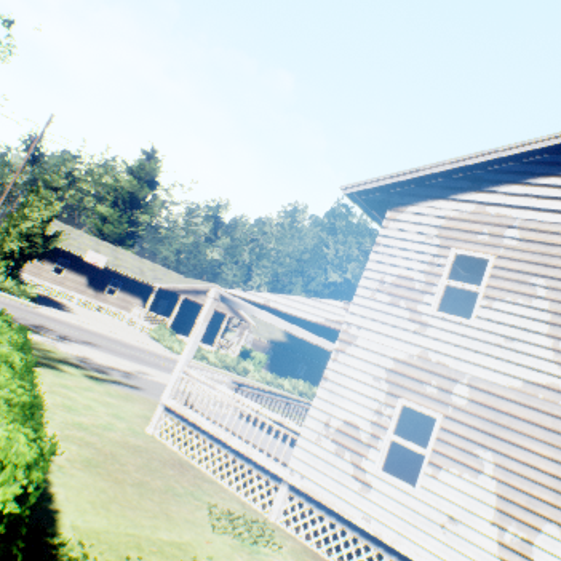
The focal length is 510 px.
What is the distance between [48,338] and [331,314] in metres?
16.6

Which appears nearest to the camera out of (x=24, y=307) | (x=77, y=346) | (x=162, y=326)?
(x=77, y=346)

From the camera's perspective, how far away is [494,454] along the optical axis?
9.27 metres

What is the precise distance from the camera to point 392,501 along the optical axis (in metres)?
10.2

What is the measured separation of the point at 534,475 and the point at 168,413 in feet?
32.7

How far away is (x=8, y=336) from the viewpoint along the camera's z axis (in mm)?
11348

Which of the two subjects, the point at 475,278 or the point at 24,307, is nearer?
the point at 475,278

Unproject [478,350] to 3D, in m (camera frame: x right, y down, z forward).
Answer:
(4.05, 1.42, 10.08)

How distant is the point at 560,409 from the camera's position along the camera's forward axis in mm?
8791

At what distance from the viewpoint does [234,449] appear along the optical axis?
13320 millimetres

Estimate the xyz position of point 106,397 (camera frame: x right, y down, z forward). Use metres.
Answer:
(-5.50, 3.71, 17.75)

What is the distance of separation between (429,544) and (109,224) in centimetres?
5763

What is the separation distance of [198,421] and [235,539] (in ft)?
14.4

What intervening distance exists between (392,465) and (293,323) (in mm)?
5661

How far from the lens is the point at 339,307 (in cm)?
1265

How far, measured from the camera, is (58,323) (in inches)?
1259

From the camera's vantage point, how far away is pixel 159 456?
13470mm

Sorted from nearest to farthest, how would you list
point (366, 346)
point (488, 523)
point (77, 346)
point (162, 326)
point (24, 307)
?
1. point (488, 523)
2. point (366, 346)
3. point (77, 346)
4. point (24, 307)
5. point (162, 326)

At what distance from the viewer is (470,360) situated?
398 inches

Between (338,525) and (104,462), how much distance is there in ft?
16.6

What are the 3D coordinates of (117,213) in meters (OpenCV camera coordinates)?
(-18.78, -8.11, 62.80)

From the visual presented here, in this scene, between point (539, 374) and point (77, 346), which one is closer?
point (539, 374)

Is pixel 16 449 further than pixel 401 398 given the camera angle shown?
No
